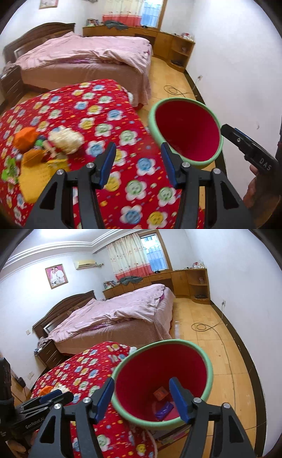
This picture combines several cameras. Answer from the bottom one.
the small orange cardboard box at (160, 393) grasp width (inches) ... 2.0
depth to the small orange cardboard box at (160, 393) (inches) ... 16.2
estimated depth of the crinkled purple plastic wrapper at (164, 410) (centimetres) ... 35.9
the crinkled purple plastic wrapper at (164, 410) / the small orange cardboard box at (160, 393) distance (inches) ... 3.0
